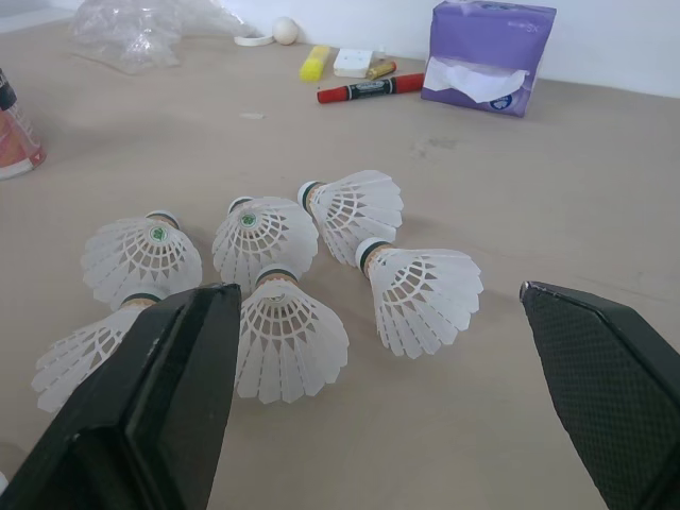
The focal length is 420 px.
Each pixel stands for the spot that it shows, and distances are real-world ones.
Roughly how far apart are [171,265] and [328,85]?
368 millimetres

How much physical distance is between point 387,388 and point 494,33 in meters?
0.376

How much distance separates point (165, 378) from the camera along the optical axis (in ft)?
0.199

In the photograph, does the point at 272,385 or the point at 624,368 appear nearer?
the point at 624,368

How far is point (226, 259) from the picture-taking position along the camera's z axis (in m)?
0.255

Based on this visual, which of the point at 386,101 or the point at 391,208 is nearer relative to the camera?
the point at 391,208

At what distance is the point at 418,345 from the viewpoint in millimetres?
210

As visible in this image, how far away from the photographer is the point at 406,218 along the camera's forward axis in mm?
303

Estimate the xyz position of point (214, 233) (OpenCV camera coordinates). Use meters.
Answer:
(-0.089, -0.016, 0.291)

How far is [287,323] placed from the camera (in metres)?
0.222

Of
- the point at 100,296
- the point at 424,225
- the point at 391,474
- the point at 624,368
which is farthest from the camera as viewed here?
the point at 424,225

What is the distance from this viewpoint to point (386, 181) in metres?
0.266

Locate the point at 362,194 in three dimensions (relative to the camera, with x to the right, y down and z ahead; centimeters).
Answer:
(1.4, -3.9, 26.4)

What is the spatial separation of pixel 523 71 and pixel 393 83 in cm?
14.7

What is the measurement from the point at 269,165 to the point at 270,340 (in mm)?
197

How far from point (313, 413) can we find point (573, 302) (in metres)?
0.135

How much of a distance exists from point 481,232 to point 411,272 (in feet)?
0.311

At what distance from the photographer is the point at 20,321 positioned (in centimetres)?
23.3

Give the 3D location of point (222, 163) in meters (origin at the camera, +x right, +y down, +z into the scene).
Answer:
(-0.104, -0.082, 0.366)

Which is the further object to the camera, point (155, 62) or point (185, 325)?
point (155, 62)

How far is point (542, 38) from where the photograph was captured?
15.61 inches

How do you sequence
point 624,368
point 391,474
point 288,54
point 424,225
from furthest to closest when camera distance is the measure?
1. point 288,54
2. point 424,225
3. point 391,474
4. point 624,368

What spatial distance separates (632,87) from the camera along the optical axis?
50.0 cm
